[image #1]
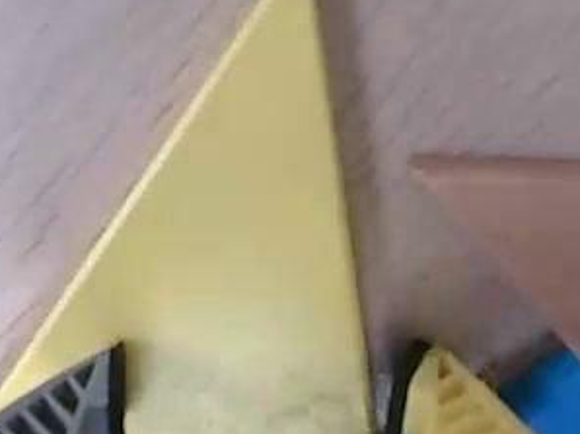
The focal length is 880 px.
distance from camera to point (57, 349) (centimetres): 12.8
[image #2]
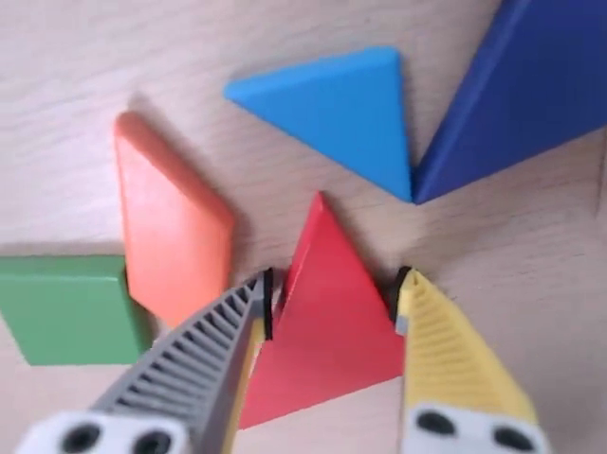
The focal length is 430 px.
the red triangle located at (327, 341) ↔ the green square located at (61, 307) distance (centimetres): 7.2
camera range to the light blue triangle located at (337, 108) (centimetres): 8.4
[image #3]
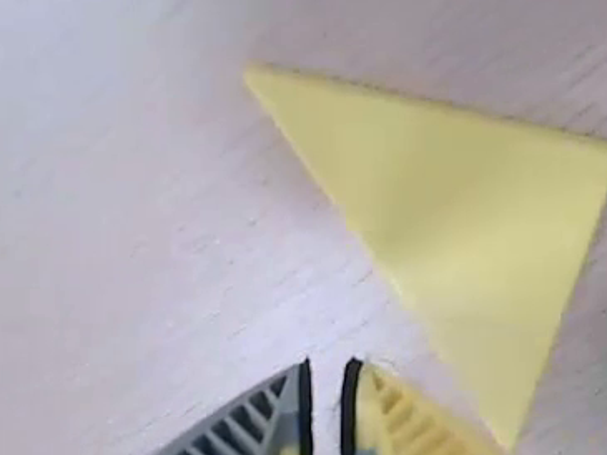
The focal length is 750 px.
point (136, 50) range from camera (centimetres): 13.6
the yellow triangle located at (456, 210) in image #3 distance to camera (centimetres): 14.1
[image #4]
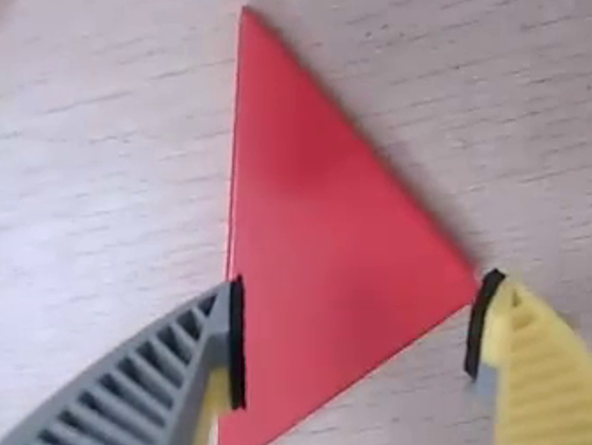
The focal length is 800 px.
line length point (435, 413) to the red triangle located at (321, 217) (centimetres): 5.2
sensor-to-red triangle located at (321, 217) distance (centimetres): 14.9
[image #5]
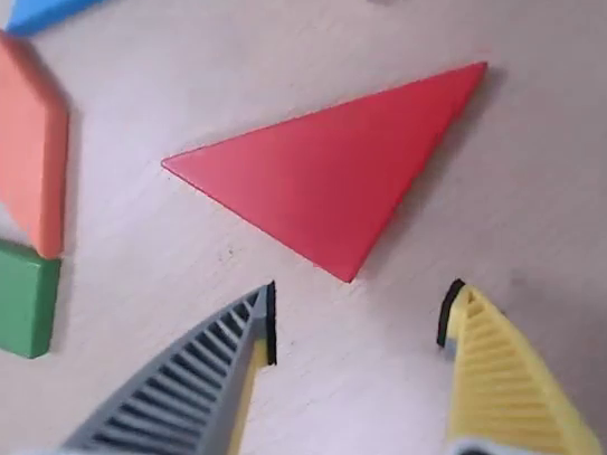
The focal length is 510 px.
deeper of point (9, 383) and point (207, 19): point (9, 383)
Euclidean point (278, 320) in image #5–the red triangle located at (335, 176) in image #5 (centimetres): 4.9
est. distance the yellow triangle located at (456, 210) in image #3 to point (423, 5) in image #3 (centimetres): 3.7
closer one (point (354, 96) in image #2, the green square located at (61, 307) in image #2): point (354, 96) in image #2
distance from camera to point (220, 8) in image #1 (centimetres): 11.3
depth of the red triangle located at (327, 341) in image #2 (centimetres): 12.5
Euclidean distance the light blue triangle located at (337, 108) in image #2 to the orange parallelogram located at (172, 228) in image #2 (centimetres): 4.6
